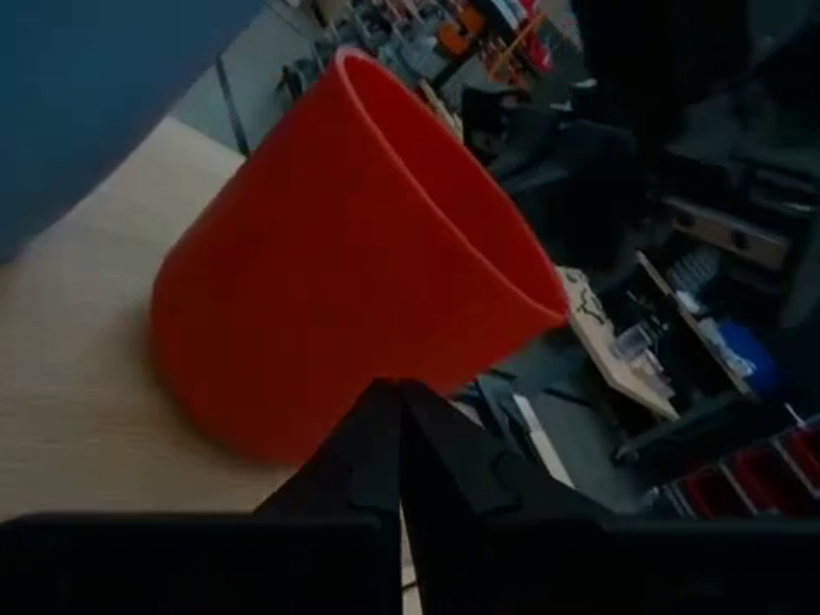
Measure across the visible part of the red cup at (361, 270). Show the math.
Physical size ≈ 12.6 cm
Edge pixels: (200, 424), (477, 162)
Size in the image = sqrt((477 - 200)^2 + (424 - 162)^2) = 381 px
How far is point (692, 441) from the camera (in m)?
3.258
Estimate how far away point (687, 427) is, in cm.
327.8
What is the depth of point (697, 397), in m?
3.247
